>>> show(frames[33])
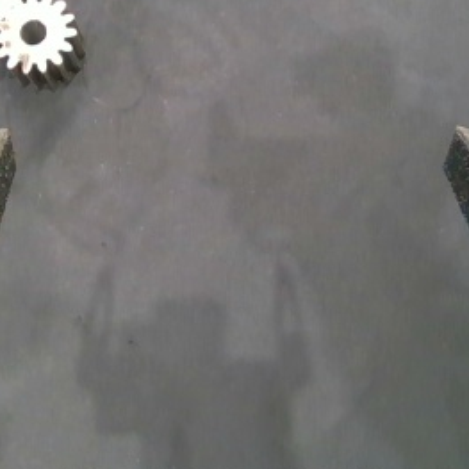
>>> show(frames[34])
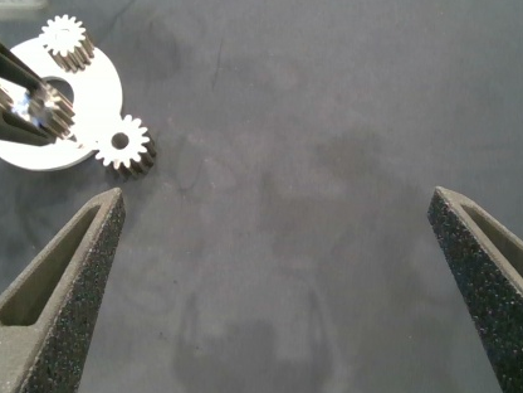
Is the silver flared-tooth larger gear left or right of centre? left
